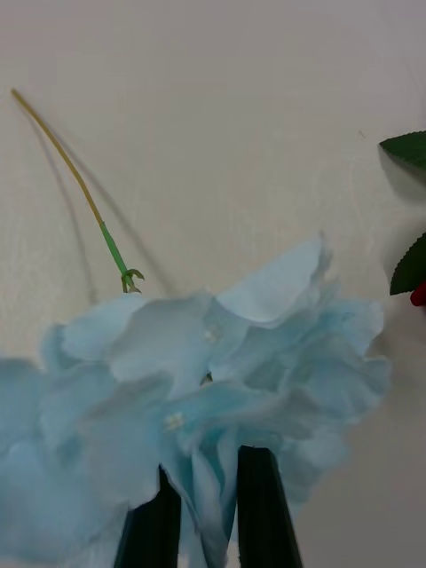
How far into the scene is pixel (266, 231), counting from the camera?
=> That's 8.9 inches.
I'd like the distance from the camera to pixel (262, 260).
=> Around 8.8 inches.
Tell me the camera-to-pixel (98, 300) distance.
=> Depth: 8.4 inches.
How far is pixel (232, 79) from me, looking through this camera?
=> Maybe 9.5 inches.
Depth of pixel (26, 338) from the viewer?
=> Approximately 8.1 inches.
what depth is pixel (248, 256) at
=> Roughly 8.8 inches from the viewpoint.
